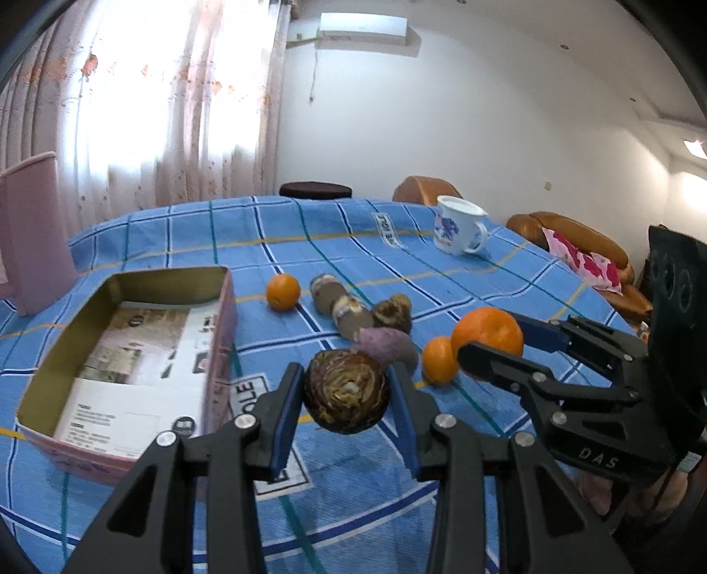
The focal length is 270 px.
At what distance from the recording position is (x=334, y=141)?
7.256 feet

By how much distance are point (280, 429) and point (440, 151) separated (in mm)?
2707

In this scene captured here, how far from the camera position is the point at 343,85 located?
75.44 inches

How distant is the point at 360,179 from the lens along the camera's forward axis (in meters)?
2.380

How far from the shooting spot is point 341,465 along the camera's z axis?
139 mm

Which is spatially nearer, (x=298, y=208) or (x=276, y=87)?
(x=298, y=208)

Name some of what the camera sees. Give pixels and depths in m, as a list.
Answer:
- bench (426, 191): 1.377 m
- dark brown round fruit (346, 391): 0.101 m
- open pink tin (128, 353): 0.179 m
- small orange (438, 364): 0.194 m
- worktop (336, 499): 0.119 m

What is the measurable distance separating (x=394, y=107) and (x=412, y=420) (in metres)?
2.685

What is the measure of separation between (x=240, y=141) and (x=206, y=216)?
1784mm

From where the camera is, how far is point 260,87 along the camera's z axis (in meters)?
1.571

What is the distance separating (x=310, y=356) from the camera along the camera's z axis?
0.710 feet

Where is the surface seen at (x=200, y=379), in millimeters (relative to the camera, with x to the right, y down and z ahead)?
(-109, 58, 176)

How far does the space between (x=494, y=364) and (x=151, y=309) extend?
30.3 centimetres

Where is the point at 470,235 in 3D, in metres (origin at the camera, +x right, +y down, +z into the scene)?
(0.236, -0.126, 0.461)

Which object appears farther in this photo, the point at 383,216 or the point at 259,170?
the point at 259,170

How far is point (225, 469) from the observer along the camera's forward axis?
0.182 feet

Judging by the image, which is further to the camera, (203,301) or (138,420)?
(203,301)

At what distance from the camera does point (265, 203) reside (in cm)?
43.4
